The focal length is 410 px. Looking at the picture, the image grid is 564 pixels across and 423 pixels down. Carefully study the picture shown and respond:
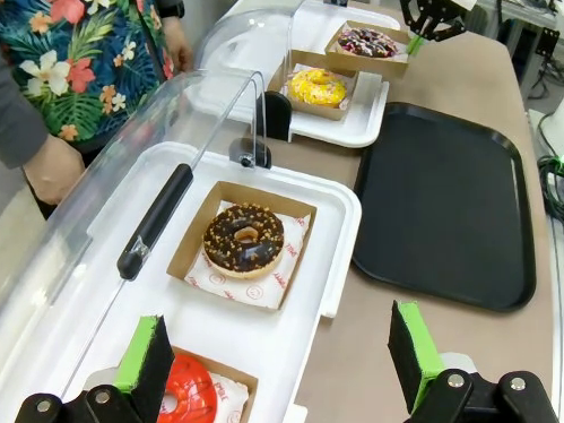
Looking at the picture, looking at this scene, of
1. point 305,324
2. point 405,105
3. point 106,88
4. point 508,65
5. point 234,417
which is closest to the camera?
point 234,417

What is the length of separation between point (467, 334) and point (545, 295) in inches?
5.57

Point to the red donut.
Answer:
[191, 400]

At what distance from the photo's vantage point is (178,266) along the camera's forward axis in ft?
1.442

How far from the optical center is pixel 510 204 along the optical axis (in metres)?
0.556

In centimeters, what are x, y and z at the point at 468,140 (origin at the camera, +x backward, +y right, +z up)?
(-63.7, 31.6, 11.6)

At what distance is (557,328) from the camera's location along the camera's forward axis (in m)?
0.582

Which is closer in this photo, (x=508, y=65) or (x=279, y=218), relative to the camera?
(x=279, y=218)

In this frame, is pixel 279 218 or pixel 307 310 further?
pixel 279 218

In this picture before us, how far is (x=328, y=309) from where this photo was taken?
0.426m

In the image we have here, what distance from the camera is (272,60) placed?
0.614 metres

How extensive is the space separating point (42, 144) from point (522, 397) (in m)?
0.586

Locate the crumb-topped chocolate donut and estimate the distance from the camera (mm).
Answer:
[241, 239], 467 mm

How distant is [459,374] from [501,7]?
155.4 cm

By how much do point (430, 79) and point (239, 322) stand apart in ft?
1.961

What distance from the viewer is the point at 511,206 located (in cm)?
55.4

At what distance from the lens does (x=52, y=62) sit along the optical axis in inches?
19.21

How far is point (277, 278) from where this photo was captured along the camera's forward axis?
0.456 metres

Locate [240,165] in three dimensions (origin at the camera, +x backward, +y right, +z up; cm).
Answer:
(-53.1, -5.4, 6.0)
